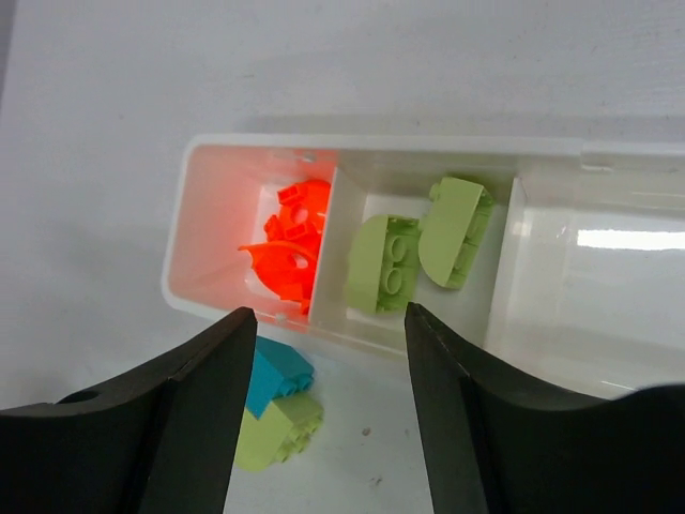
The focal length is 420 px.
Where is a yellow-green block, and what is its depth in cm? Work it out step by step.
Position in the image: (270, 438)
Endpoints: (269, 404), (286, 460)
Size in pixels = sqrt((286 - 269)**2 + (460 - 404)**2) = 59 px
Physical size ~ 3.2 cm
Depth = focal length * physical size / size in pixels = 420 * 3.2 / 59 = 22.8 cm
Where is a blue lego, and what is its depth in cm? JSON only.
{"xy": [282, 374], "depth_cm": 23.6}
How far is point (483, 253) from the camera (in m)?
0.212
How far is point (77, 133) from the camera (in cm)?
41.2
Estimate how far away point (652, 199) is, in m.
0.167
